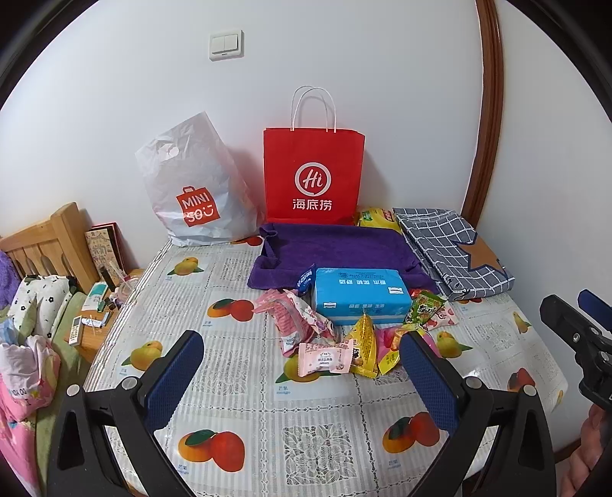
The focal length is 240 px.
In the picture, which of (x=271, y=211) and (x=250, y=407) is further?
(x=271, y=211)

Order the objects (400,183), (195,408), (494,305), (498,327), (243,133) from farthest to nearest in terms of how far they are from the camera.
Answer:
(400,183) → (243,133) → (494,305) → (498,327) → (195,408)

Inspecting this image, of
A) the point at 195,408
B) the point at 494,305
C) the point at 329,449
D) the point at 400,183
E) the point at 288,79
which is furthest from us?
the point at 400,183

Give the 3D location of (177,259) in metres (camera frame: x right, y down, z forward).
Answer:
(-0.298, -0.017, 0.506)

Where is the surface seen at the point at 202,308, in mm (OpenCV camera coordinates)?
(-177, 76, 388)

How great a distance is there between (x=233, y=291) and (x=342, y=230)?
0.314 meters

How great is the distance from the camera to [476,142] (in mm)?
548

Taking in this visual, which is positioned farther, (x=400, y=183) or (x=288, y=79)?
(x=400, y=183)

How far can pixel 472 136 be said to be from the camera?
0.537 metres

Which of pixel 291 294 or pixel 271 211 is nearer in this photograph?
pixel 291 294

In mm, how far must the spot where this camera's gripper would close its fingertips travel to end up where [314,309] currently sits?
228

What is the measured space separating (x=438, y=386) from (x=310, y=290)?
1.144 ft

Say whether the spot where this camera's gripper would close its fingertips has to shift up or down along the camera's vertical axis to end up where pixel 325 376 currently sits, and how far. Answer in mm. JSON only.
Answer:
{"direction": "down", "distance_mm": 114}

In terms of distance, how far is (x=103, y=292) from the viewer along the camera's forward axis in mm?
630

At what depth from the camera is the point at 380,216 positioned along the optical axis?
63.1cm

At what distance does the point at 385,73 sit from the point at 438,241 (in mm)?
488

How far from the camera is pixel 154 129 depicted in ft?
1.595

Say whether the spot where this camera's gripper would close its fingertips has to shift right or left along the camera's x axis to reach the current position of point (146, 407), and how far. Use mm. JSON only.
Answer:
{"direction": "left", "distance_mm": 52}

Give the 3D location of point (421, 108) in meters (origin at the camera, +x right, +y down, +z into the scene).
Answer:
(0.342, -0.454, 0.500)

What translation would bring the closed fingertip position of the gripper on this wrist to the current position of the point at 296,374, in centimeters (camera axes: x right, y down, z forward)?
(-0.8, 11.2, 16.5)

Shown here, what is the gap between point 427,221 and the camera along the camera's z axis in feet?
2.014

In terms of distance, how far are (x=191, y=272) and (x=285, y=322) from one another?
0.905 ft

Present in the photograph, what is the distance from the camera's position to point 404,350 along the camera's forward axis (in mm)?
101

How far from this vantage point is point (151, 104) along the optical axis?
437mm

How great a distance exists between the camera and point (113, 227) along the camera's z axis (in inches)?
25.02

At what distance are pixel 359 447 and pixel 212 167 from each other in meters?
0.542

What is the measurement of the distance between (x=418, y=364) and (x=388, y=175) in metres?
0.660
